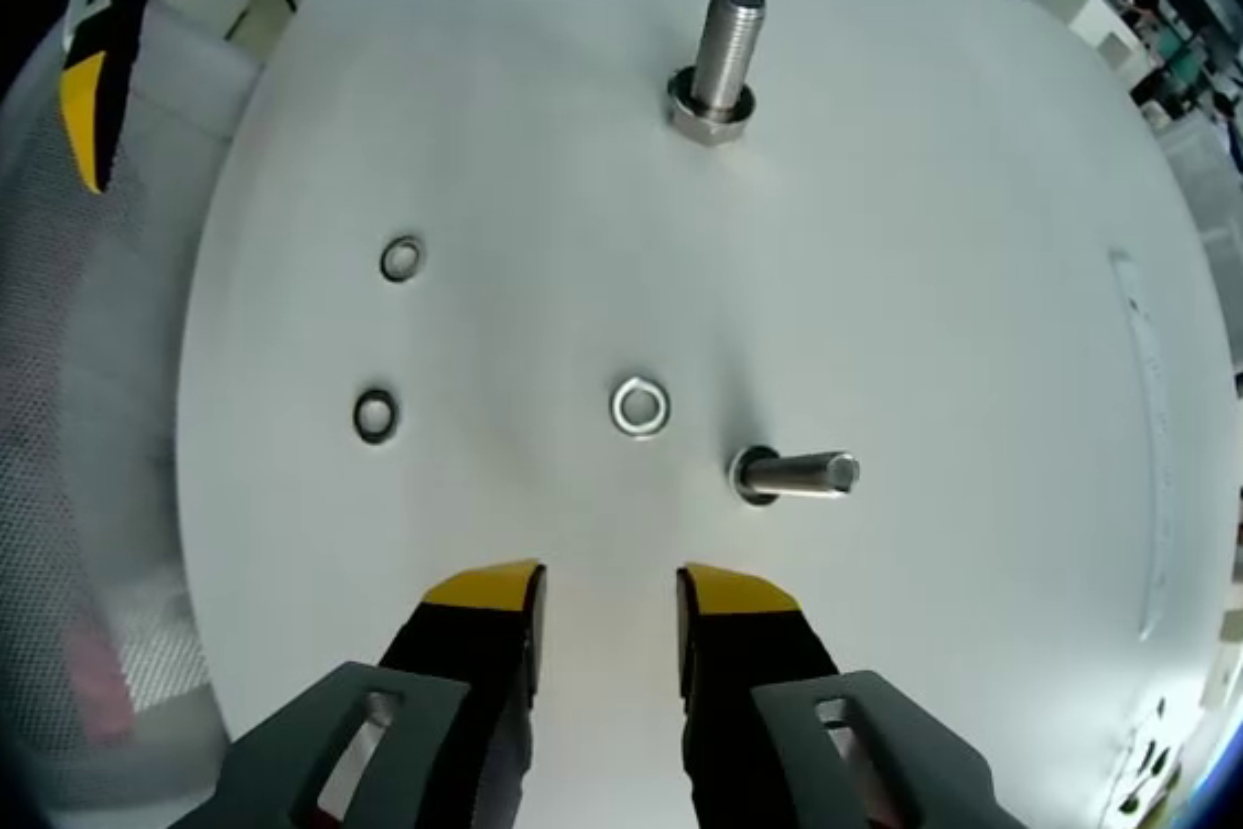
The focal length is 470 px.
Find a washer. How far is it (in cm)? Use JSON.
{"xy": [640, 404], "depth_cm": 14.6}
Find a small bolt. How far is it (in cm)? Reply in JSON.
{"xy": [794, 470], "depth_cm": 10.5}
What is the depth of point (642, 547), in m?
0.135
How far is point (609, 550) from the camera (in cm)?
13.5
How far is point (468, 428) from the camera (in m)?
0.145
